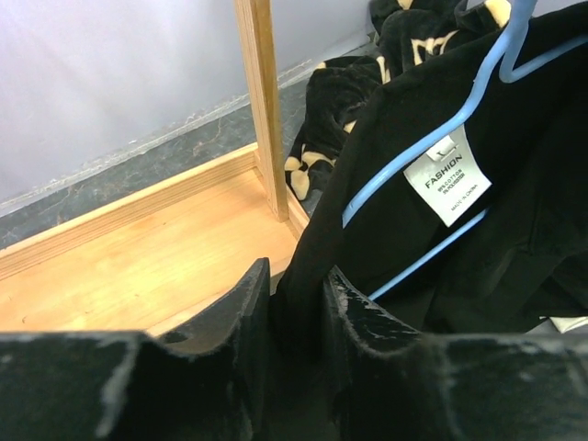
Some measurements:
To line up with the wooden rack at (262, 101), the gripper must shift left.
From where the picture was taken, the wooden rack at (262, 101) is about 366 mm away.
